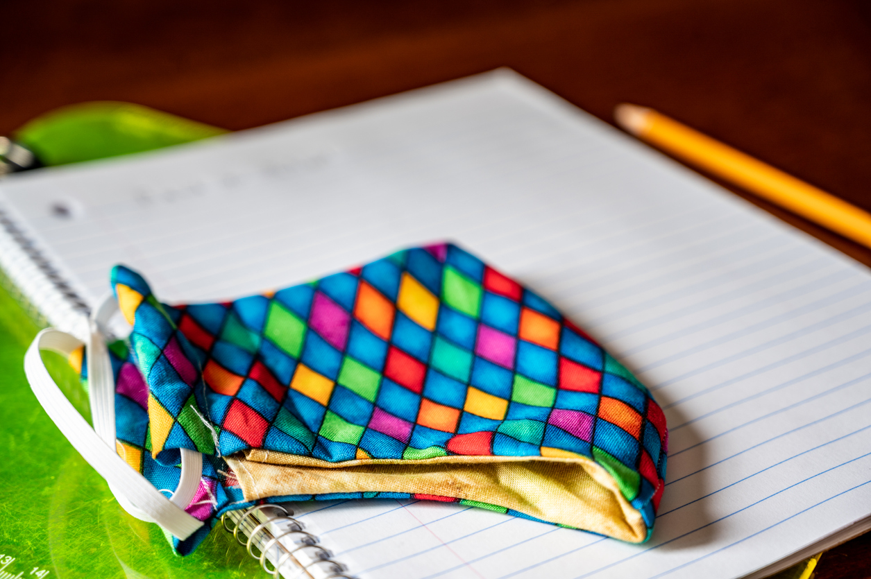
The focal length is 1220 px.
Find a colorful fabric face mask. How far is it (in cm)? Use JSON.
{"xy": [385, 397], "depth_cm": 31.9}
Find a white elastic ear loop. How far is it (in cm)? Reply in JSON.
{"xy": [107, 407], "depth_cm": 31.9}
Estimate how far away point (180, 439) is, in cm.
29.9
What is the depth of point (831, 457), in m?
0.318
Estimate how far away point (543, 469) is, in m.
0.300
